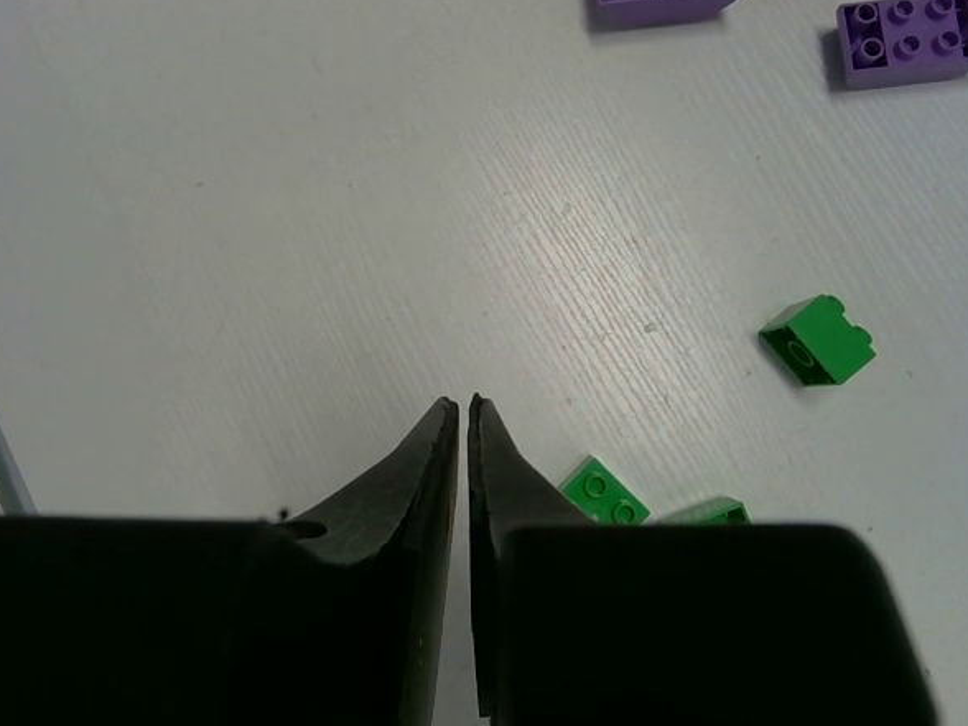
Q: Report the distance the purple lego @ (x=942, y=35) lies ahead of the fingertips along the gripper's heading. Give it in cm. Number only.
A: 19.0
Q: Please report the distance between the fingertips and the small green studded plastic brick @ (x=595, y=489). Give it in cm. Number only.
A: 13.2
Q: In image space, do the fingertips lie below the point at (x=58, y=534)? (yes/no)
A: no
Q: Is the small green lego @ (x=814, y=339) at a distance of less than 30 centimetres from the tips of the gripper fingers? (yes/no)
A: yes
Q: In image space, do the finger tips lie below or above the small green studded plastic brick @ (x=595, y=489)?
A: above
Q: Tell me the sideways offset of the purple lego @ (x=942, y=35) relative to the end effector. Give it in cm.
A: right: 19.5
